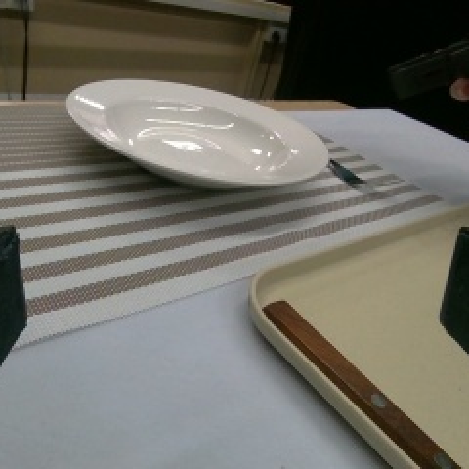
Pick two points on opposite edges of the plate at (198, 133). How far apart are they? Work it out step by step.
Actual span ≈ 20.0 cm
Edge pixels: (64, 105), (325, 166)
Apparent span = √((325 - 64)² + (166 - 105)²) = 268 px
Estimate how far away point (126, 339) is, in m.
0.19
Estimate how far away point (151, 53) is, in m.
1.64
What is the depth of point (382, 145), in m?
0.53
